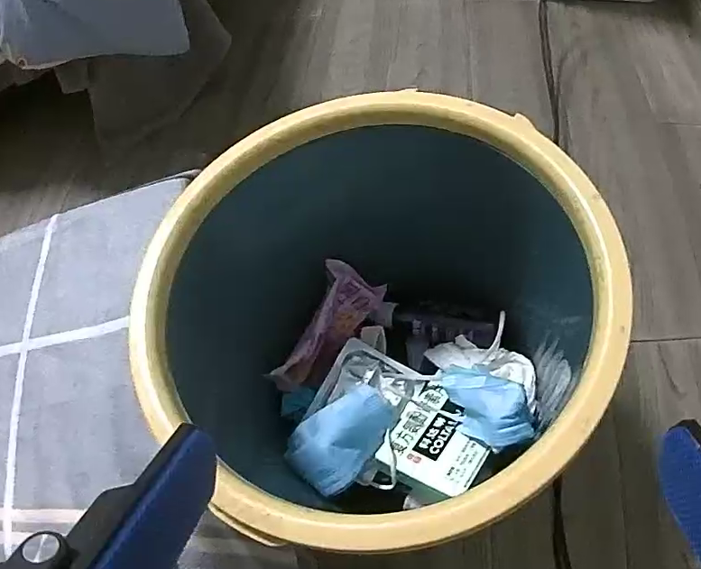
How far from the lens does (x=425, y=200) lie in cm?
38.2

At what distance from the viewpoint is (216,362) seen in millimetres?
354

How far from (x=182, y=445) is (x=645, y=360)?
495 millimetres

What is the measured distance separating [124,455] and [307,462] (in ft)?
0.45

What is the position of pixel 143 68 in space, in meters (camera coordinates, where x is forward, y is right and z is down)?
(0.716, -0.305, -0.304)

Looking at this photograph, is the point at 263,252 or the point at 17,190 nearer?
the point at 263,252

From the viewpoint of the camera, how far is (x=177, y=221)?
31.8 cm

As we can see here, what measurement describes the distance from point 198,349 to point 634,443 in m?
0.38

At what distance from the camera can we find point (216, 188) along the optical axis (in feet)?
1.09

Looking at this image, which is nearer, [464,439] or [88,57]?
[464,439]

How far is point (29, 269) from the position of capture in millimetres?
381

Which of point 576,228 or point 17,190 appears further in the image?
point 17,190

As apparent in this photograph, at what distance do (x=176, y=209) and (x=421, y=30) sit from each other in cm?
62.3

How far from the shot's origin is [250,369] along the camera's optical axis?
0.41 m

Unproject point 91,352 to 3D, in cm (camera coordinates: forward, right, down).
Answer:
(32.8, -16.8, 4.3)

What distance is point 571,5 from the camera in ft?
2.54

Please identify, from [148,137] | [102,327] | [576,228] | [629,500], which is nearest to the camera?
[576,228]

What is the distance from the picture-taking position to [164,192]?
0.38 meters

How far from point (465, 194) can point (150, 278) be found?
8.14 inches

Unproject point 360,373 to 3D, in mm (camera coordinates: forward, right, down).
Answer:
(424, 7, 68)

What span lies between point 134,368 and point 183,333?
0.150 ft

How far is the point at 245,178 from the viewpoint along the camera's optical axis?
1.122 feet

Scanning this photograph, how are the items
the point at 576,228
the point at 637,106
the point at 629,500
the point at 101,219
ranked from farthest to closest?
the point at 637,106, the point at 629,500, the point at 101,219, the point at 576,228
